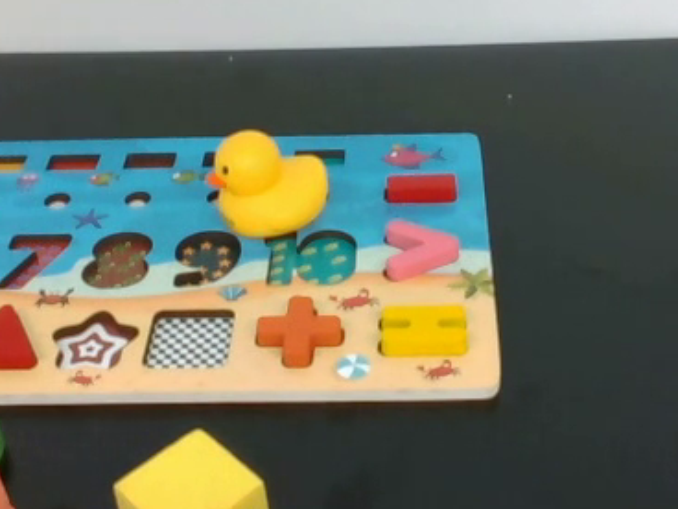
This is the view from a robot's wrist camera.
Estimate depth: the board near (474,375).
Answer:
Approximately 38.7 cm.
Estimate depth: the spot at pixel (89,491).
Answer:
Approximately 36.1 cm.
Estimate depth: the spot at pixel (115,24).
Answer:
Approximately 59.4 cm.
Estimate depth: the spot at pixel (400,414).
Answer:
Approximately 37.8 cm.
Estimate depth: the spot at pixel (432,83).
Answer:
Approximately 55.6 cm.
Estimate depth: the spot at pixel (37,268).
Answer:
Approximately 44.2 cm.
